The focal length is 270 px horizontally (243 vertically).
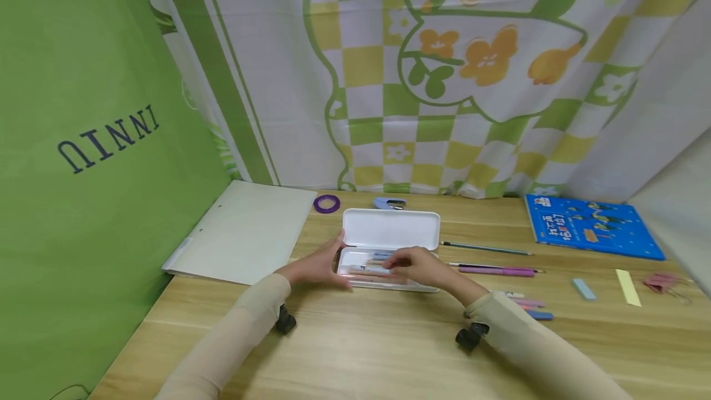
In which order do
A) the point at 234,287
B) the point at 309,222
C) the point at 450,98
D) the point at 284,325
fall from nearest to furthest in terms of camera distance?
the point at 284,325 → the point at 450,98 → the point at 234,287 → the point at 309,222

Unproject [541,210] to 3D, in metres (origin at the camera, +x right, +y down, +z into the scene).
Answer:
(0.449, 0.029, 0.631)

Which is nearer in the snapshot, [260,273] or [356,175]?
[260,273]

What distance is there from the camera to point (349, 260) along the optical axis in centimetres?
55.8

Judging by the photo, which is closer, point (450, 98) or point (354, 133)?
point (450, 98)

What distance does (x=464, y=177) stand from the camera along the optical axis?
652 mm

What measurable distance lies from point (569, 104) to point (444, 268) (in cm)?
40.8

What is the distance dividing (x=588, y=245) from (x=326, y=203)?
58.3cm

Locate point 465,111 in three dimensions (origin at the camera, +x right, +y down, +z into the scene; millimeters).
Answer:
(223, -193, 526)

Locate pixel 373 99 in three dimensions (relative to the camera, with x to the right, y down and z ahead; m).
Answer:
(0.045, -0.219, 0.529)

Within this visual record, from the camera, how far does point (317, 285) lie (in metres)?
0.519

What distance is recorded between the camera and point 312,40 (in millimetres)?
448

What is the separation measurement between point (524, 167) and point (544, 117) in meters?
0.174

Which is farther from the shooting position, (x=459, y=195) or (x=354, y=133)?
(x=459, y=195)

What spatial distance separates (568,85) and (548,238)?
33.5 cm

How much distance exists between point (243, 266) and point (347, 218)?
0.258 metres

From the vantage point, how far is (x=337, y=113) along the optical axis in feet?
1.807

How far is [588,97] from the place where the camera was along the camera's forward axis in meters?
0.484

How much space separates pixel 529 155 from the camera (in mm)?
612

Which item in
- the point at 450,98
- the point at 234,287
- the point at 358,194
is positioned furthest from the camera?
the point at 358,194

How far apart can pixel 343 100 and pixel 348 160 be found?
160 millimetres

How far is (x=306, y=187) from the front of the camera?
0.751 m

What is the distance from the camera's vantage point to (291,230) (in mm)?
652
